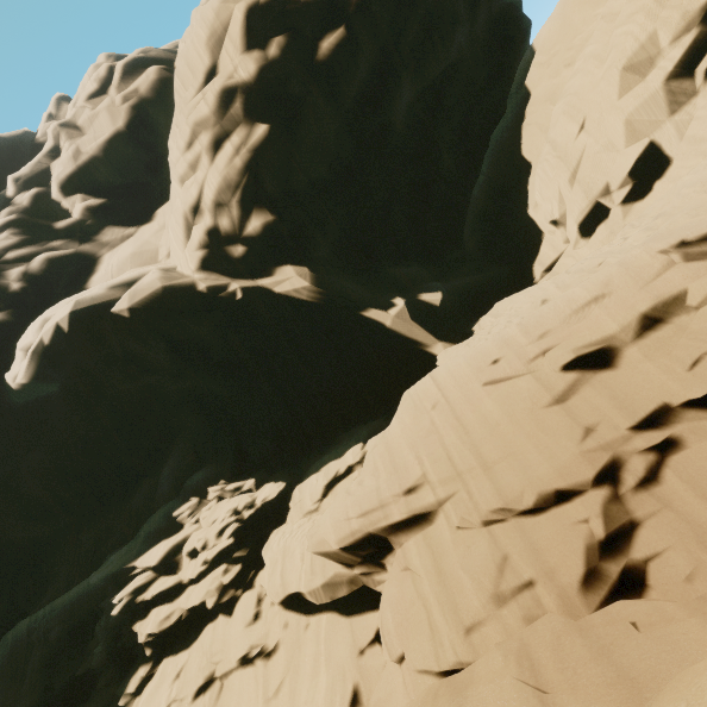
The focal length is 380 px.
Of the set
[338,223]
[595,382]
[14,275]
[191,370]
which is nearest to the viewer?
[595,382]

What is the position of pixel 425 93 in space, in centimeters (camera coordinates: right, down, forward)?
(454, -1643, 2457)

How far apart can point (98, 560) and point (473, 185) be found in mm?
30146

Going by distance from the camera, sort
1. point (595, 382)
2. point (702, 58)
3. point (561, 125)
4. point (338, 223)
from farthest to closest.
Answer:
point (338, 223)
point (561, 125)
point (702, 58)
point (595, 382)

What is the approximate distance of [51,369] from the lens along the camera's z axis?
21.1 metres

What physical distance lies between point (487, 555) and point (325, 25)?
92.0 ft

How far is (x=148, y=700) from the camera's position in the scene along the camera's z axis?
1198 centimetres

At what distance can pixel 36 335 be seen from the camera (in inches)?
834

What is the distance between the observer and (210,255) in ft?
73.9

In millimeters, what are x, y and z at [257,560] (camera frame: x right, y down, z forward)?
(-3784, 8151, 14773)

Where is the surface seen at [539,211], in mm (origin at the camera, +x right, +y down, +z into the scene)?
(8373, -6384, 17395)

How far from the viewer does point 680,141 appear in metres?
12.4

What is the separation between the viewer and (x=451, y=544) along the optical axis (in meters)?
9.00

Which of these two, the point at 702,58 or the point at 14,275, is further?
the point at 14,275

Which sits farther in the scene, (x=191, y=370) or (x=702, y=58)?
(x=191, y=370)

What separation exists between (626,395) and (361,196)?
62.6 ft

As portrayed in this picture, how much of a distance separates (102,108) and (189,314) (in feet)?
99.6

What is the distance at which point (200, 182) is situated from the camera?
2351cm

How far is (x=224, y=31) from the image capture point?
2464 centimetres

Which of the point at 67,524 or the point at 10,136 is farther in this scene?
the point at 10,136

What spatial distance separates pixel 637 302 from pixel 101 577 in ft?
69.4

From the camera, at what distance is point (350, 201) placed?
23.4 meters

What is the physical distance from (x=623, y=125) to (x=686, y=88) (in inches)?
65.4
